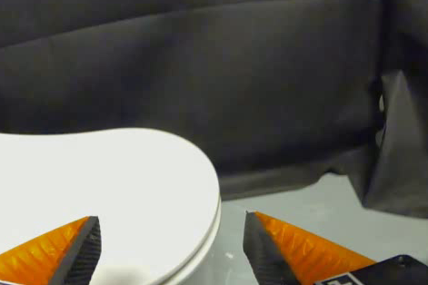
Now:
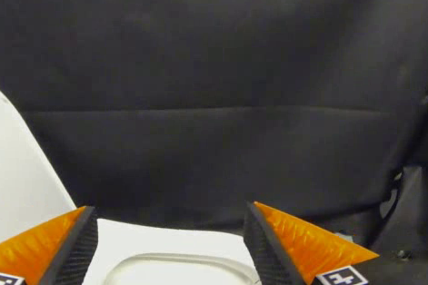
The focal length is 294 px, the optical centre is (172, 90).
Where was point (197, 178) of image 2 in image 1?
[132, 104]
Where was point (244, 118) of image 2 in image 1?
[158, 27]
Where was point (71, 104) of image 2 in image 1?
[0, 44]
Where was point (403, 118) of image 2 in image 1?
[354, 15]
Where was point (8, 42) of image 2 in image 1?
out of view
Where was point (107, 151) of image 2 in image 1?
[39, 86]
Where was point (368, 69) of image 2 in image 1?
out of view
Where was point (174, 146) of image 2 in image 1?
[98, 69]
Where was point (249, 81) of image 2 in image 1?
out of view
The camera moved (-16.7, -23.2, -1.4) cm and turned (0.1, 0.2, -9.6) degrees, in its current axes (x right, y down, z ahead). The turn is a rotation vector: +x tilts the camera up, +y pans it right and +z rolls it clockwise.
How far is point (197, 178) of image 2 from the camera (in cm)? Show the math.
Same point in image 1: (132, 104)
Lens distortion: too large to triangulate
Depth ≈ 71.3 cm
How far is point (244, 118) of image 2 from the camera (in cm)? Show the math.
Same point in image 1: (158, 27)
Lens distortion: too large to triangulate
Depth ≈ 64.0 cm
